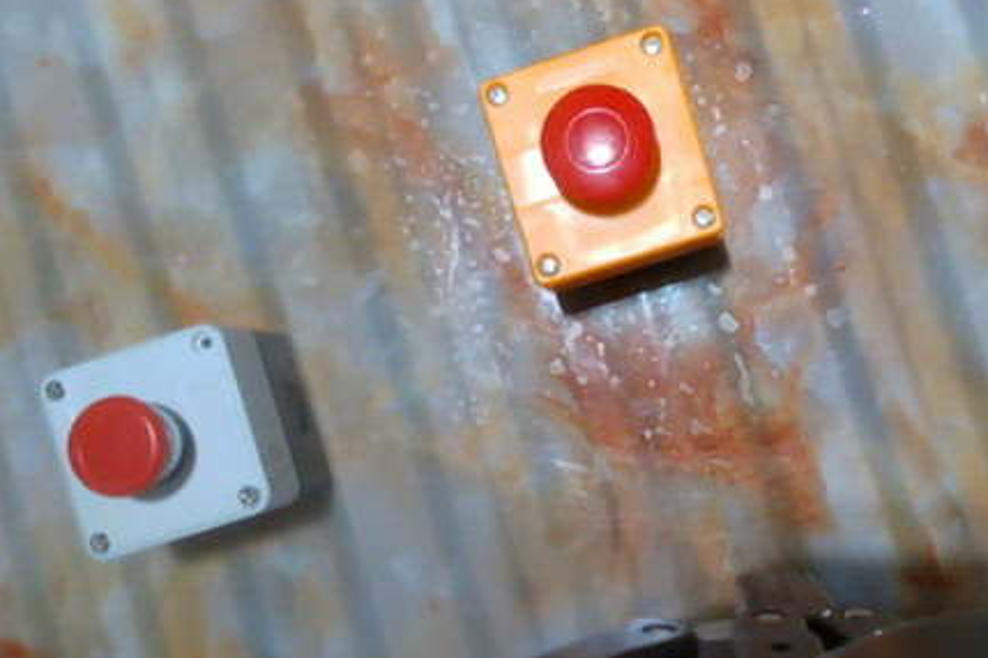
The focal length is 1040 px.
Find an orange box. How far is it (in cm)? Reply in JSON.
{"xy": [590, 247], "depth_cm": 37.4}
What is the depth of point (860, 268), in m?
0.43
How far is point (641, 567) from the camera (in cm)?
43.6
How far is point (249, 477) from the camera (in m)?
0.38
